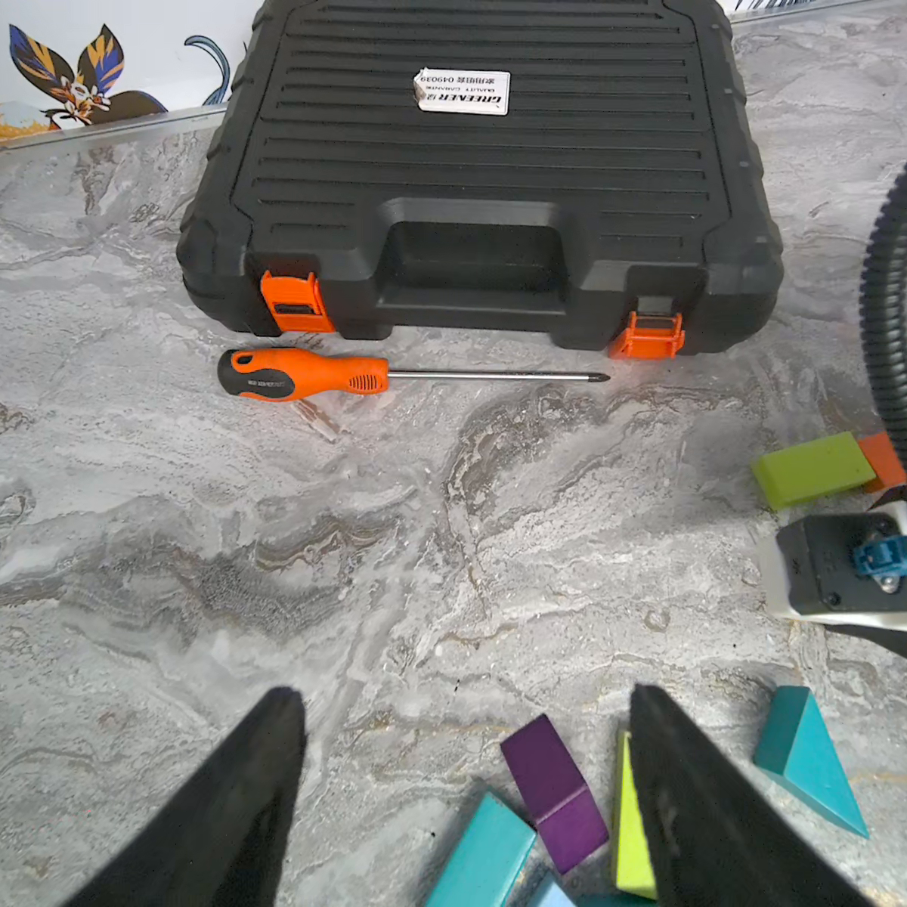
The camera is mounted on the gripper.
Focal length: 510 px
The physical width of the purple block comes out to 0.030 m.
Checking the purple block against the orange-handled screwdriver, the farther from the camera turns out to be the orange-handled screwdriver.
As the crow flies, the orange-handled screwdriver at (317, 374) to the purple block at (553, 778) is 0.251 m.
